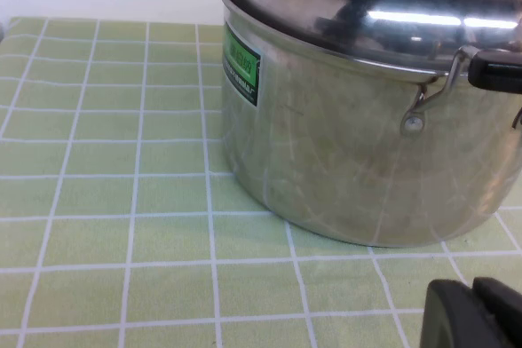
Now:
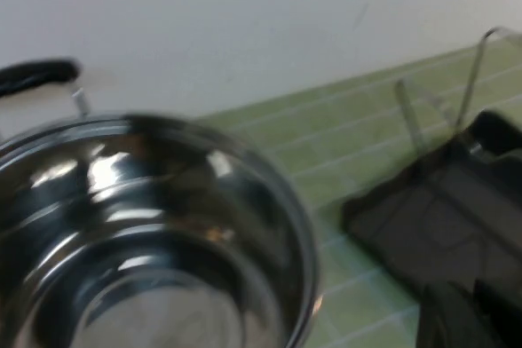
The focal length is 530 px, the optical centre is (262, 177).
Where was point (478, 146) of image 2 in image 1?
out of view
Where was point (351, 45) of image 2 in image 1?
out of view
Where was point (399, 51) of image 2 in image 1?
out of view
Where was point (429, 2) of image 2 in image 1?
out of view
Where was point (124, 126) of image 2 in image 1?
out of view
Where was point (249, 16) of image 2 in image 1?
out of view
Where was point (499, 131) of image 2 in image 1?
out of view
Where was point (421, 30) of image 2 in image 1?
out of view
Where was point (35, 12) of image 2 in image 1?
out of view
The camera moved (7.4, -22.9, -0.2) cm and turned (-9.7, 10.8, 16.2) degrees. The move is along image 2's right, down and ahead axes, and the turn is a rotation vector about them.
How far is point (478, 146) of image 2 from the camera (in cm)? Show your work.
Same point in image 1: out of view, so can't triangulate
Depth ≈ 52.8 cm
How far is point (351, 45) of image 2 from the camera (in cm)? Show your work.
Same point in image 1: out of view, so can't triangulate
Depth ≈ 57.6 cm
